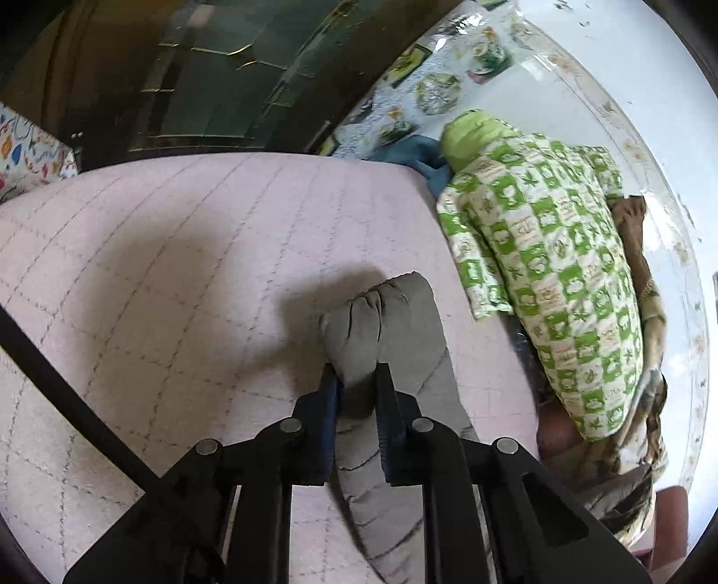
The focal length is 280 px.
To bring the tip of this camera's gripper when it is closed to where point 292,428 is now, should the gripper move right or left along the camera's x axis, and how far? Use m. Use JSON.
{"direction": "left", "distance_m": 0.018}

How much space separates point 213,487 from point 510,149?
423mm

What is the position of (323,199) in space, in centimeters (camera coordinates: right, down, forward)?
(-3.2, -9.7, 25.4)

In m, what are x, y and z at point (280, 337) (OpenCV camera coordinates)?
(-0.047, 0.023, 0.163)

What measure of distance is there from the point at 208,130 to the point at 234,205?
45.8 cm

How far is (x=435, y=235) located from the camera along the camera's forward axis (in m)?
0.356

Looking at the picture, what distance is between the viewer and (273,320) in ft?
0.539

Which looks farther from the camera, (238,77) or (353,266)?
(238,77)

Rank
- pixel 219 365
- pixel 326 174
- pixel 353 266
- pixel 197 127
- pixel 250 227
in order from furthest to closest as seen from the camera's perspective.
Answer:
pixel 197 127 → pixel 326 174 → pixel 353 266 → pixel 250 227 → pixel 219 365

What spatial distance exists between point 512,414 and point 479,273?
0.205 m

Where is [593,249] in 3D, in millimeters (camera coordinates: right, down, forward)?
(320, -68, 269)

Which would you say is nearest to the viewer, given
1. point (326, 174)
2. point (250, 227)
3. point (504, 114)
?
point (250, 227)

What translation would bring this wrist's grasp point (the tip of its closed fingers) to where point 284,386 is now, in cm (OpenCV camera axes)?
(-4.1, 1.5, 1.9)

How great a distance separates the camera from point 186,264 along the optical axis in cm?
14.0

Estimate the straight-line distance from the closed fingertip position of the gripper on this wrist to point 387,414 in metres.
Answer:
0.051

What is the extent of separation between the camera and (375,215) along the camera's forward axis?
29.6cm

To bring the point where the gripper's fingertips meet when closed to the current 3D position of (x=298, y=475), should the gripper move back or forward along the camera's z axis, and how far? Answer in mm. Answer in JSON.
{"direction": "back", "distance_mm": 73}

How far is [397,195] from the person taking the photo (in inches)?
13.76

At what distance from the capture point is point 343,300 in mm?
210

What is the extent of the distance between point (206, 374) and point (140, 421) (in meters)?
0.044

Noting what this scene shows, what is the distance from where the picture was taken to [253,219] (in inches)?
7.42

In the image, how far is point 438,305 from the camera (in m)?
0.294

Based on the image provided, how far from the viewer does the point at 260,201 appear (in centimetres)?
20.1

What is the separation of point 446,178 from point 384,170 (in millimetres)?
124

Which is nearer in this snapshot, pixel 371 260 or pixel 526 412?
pixel 371 260

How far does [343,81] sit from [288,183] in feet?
1.536

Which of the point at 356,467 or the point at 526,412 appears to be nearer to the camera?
the point at 356,467
